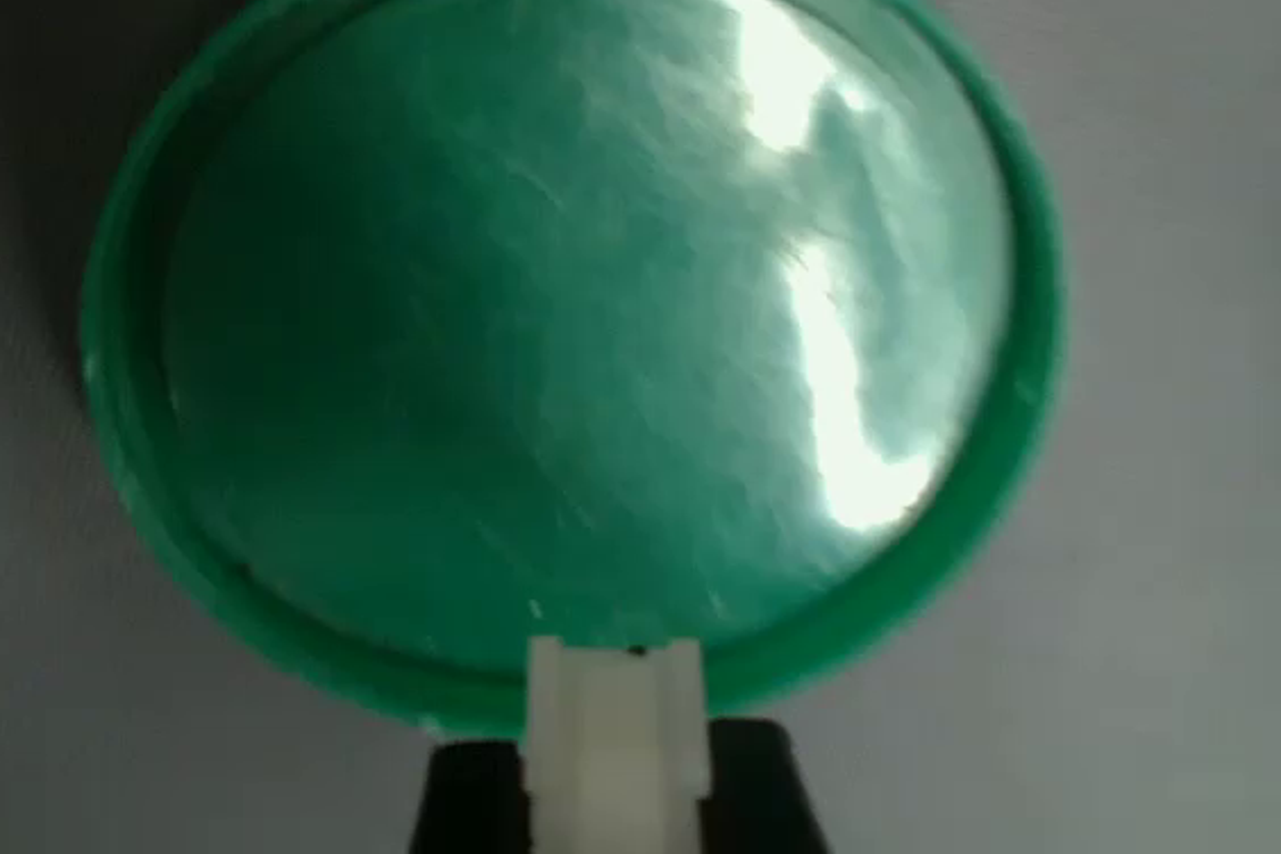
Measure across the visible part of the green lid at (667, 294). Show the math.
Actual span ≈ 9.0 cm
Edges: (85, 359), (1056, 252)
Span in the image = √((1056 - 85)² + (359 - 252)²) = 977 px
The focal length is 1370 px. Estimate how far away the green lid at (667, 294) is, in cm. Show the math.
Distance = focal length × actual span / span in the image = 1370 × 9.0 / 977 = 12.6 cm
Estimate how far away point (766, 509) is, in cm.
14.0
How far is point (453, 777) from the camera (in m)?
0.103
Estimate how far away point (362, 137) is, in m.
0.120
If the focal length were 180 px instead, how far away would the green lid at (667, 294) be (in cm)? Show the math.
Distance = focal length × actual span / span in the image = 180 × 9.0 / 977 = 1.7 cm
